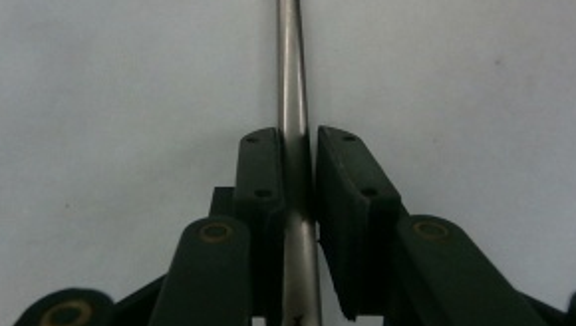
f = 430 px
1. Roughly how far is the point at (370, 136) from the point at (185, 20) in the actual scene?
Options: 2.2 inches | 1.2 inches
2.2 inches
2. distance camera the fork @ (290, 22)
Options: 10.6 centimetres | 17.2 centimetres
10.6 centimetres
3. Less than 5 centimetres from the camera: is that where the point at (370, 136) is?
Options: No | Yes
No
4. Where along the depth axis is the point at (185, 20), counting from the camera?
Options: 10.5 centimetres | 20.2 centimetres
10.5 centimetres
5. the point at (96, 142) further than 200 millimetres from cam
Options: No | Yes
No
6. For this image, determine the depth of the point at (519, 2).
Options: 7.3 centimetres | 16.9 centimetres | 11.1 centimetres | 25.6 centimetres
11.1 centimetres
